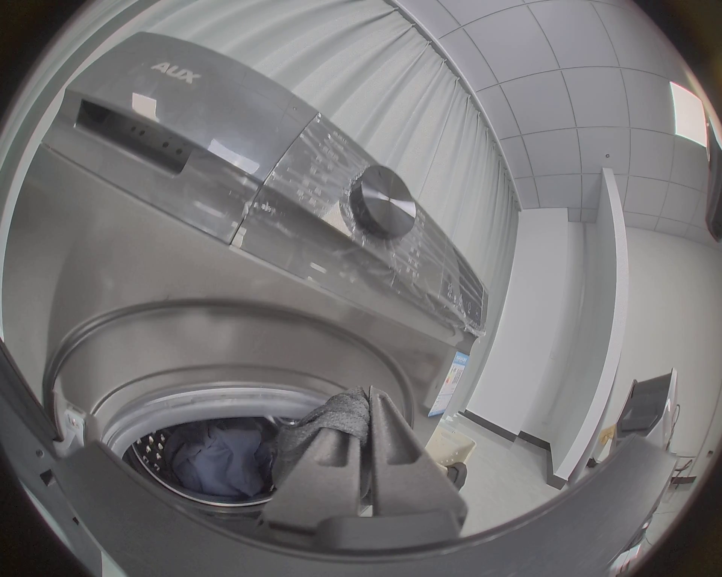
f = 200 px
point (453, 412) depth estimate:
5.9ft
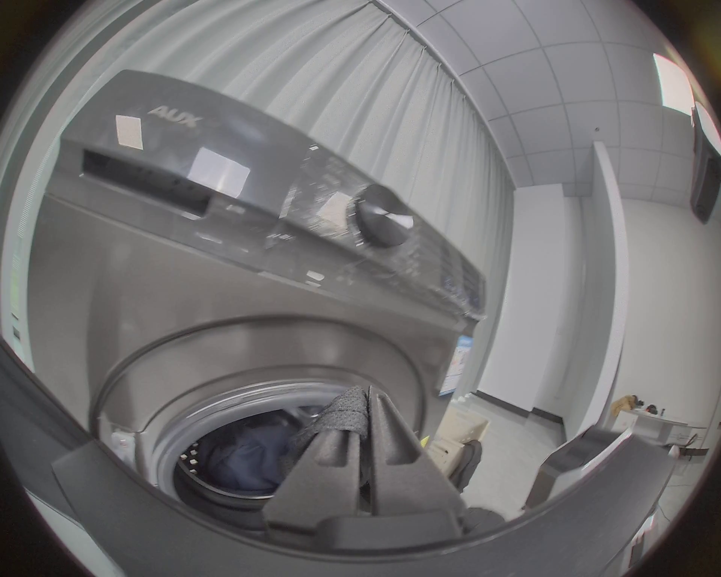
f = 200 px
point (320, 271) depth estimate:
0.5ft
